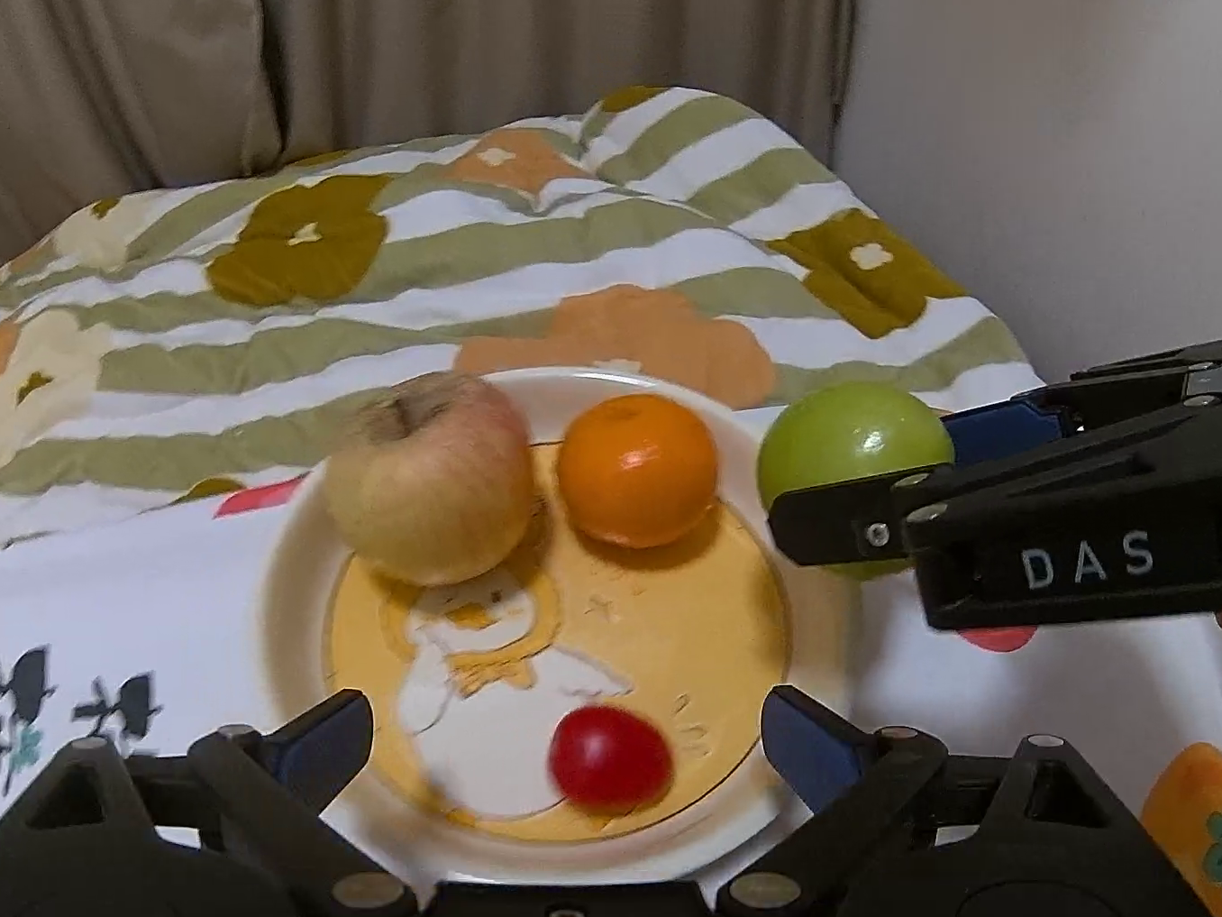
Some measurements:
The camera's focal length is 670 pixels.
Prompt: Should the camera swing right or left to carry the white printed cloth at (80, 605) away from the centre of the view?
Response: Right

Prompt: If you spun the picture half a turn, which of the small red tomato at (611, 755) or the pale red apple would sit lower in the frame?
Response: The pale red apple

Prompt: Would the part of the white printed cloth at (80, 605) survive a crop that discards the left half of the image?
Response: No

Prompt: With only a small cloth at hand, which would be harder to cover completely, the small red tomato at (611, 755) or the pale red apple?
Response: The pale red apple

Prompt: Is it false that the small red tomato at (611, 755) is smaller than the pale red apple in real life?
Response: No

